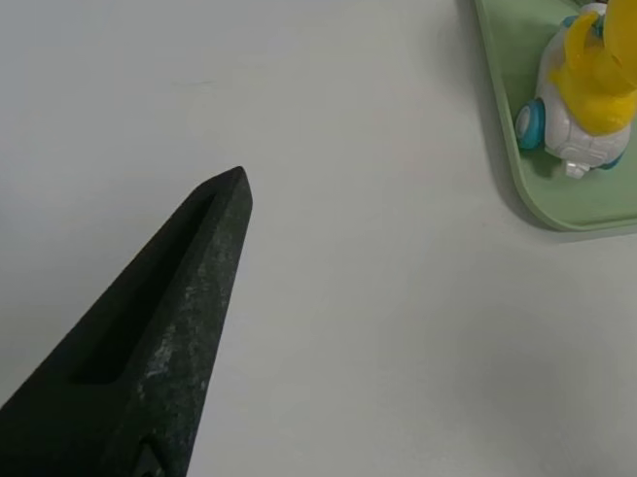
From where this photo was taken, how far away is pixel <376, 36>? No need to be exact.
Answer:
32 centimetres
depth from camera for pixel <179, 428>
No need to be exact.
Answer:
9 centimetres
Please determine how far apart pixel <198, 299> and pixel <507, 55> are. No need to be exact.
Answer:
28 centimetres
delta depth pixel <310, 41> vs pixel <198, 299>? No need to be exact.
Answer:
21 centimetres
